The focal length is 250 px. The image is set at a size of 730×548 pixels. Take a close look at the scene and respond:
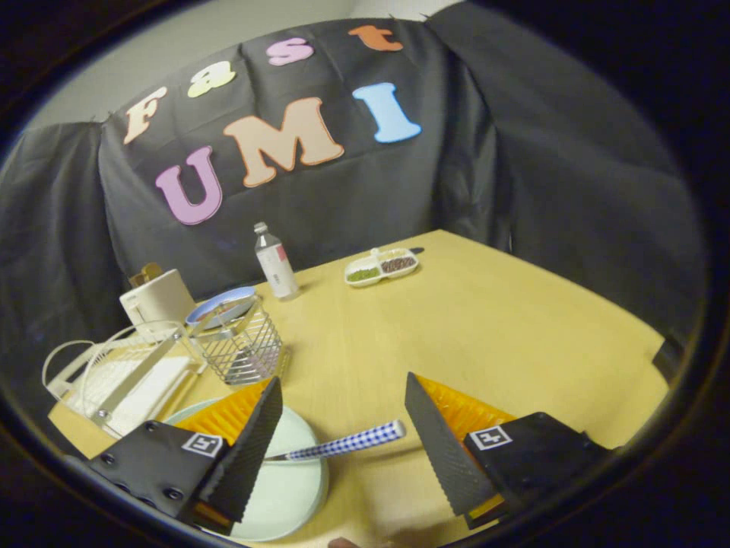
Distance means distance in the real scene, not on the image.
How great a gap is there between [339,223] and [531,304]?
651 millimetres

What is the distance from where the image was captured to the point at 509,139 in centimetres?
62.5

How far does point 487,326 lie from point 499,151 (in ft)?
2.49

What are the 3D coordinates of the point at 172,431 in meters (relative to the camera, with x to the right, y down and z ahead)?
(-0.072, 0.069, 0.053)

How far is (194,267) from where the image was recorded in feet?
2.71

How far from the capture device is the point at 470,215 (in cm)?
73.6

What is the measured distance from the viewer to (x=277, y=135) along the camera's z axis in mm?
691

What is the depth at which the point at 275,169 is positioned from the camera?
734 mm

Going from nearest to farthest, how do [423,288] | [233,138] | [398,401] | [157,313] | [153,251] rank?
[398,401] < [423,288] < [157,313] < [233,138] < [153,251]

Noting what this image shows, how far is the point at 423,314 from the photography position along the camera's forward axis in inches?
12.66

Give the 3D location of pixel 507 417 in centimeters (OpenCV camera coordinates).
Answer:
(6.7, 7.3, 8.1)

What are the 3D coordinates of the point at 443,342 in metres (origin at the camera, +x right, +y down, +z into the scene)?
(0.088, 0.085, 0.255)

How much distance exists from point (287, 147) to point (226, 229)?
39.9 centimetres

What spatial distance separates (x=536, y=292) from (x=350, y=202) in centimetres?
63.1

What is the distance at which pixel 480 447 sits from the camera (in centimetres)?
5.7

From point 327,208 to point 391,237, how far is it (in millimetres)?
236

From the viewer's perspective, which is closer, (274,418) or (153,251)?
(274,418)

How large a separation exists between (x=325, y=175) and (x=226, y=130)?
17.84 inches

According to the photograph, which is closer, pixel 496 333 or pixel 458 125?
pixel 496 333

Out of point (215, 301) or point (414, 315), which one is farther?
point (215, 301)

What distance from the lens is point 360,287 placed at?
0.46m

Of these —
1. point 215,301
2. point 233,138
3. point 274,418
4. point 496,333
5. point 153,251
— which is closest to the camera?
point 274,418

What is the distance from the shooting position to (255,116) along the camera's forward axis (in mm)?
658
